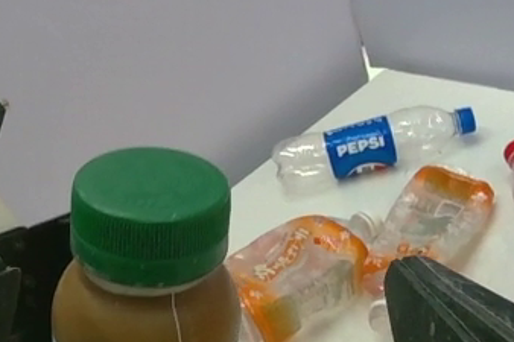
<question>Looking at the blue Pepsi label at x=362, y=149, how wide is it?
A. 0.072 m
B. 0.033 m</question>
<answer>A</answer>
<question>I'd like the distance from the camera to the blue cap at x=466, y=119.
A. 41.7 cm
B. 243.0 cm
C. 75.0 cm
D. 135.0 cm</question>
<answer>C</answer>
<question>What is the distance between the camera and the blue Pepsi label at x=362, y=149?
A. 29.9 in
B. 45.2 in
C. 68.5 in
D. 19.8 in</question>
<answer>A</answer>
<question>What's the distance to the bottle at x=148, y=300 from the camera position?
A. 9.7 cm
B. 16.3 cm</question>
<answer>B</answer>
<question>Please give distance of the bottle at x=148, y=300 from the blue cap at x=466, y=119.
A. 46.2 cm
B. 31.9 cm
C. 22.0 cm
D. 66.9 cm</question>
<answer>D</answer>
